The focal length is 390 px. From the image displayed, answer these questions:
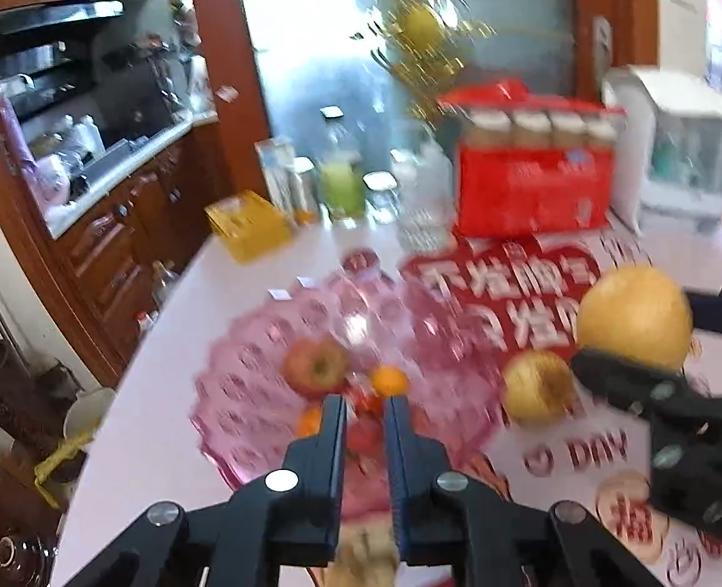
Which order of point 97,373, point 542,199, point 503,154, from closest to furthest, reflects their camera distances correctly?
1. point 503,154
2. point 542,199
3. point 97,373

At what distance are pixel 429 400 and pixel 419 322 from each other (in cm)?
8.4

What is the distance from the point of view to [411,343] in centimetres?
39.6

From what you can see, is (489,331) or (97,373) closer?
(489,331)

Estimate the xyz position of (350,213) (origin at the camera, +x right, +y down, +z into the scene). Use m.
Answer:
(-0.017, -0.135, 0.645)

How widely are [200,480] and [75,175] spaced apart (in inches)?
52.23

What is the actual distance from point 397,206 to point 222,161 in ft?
5.60

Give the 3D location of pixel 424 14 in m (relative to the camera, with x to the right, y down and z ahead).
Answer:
(0.108, -0.477, 0.526)

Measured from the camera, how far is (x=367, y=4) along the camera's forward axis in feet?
1.74

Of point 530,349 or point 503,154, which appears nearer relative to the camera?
point 530,349

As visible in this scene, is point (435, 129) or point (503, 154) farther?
point (435, 129)

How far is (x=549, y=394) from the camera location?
299mm

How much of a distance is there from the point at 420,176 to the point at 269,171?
0.886ft

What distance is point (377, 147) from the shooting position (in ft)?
2.20

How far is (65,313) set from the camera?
94.0 cm

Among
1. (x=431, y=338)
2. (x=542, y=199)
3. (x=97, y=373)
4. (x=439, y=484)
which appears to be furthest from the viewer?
(x=97, y=373)

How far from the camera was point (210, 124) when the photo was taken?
1.88m

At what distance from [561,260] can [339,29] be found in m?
0.53

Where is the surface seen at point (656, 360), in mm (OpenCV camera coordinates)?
(108, 23, 109)

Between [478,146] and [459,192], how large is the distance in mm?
80

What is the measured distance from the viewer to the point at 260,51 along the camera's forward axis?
1.899ft

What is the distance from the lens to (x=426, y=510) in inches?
2.82

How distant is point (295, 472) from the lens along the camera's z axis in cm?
8.2
